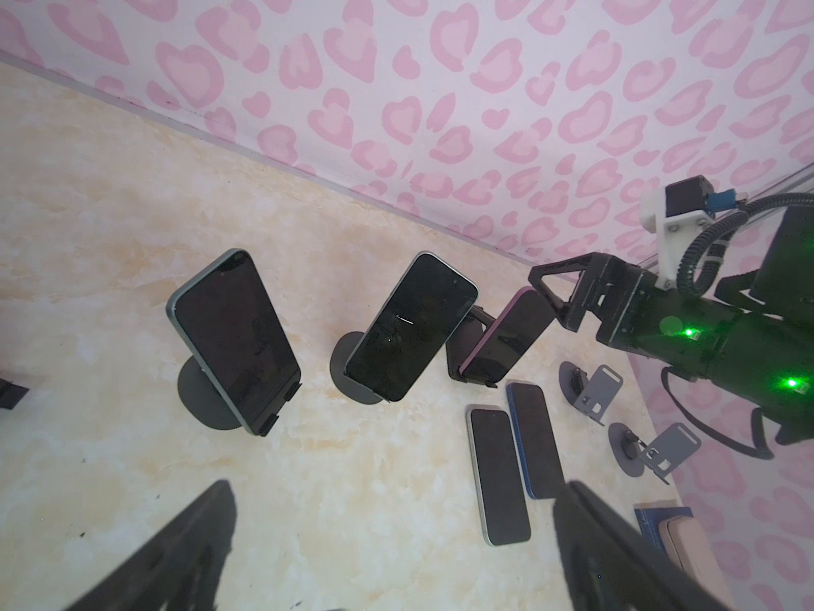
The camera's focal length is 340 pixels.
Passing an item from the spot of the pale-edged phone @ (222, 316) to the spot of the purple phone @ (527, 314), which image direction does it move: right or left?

right

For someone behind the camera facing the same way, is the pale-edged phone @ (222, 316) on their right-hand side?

no

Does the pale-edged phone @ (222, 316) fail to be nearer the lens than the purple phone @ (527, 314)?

no

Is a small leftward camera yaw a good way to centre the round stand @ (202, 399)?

yes

